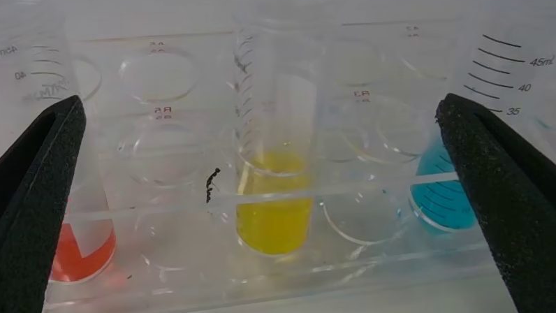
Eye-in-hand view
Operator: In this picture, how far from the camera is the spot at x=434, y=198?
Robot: About 0.212 meters
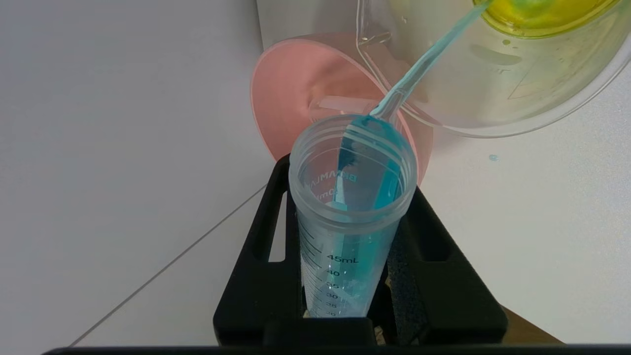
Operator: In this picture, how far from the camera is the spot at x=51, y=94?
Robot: About 0.205 meters
